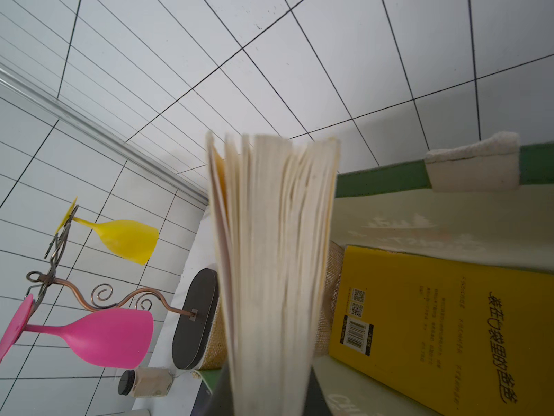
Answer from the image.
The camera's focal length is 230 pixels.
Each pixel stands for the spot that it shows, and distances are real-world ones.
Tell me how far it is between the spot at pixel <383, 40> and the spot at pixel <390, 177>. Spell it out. seven inches
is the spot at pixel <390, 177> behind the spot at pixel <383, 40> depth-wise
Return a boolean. false
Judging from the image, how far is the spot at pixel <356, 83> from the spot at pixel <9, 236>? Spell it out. twenty-nine inches
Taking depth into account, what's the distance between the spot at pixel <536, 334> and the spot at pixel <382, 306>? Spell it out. five inches
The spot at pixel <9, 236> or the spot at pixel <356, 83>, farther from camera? the spot at pixel <9, 236>
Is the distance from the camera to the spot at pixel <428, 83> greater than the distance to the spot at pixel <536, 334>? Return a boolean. true
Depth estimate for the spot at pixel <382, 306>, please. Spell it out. twelve inches
